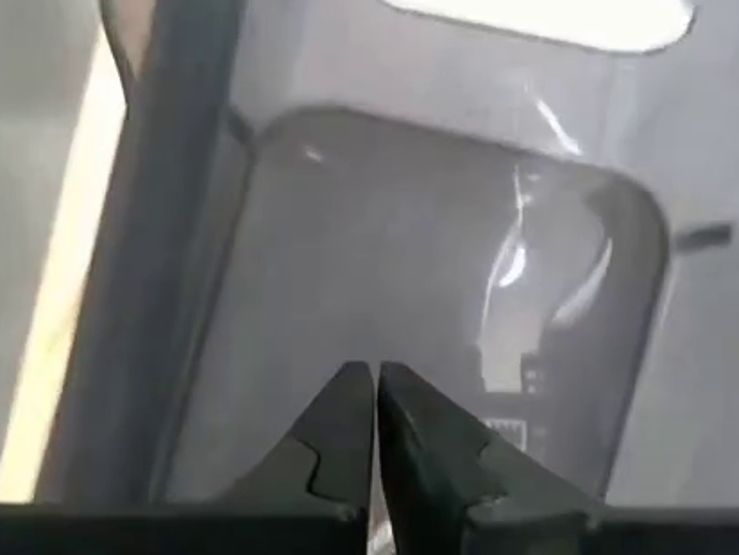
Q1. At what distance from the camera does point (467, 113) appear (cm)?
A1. 15.7

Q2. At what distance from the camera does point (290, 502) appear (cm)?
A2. 5.7

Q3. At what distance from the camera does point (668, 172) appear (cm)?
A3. 15.6

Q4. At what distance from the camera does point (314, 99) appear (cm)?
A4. 15.8

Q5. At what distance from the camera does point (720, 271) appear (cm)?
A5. 15.4

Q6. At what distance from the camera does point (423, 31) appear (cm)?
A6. 15.9

